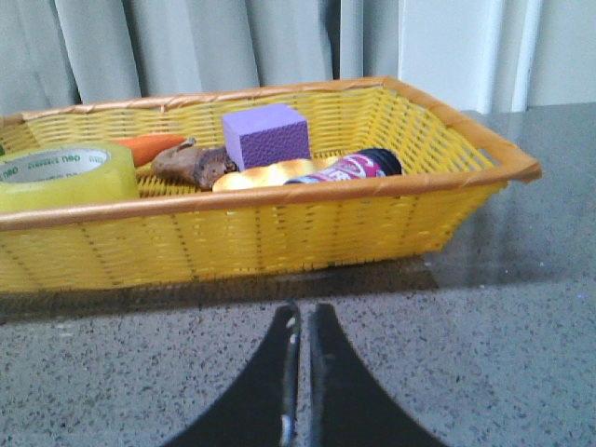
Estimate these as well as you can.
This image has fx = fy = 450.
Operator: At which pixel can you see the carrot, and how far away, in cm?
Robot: (x=148, y=147), 42.9 centimeters
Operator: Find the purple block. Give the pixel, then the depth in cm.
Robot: (x=265, y=136), 36.5 centimeters
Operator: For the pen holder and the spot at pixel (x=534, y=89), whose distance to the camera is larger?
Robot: pen holder not visible
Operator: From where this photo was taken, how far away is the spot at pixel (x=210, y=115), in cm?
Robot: about 46.8 centimeters
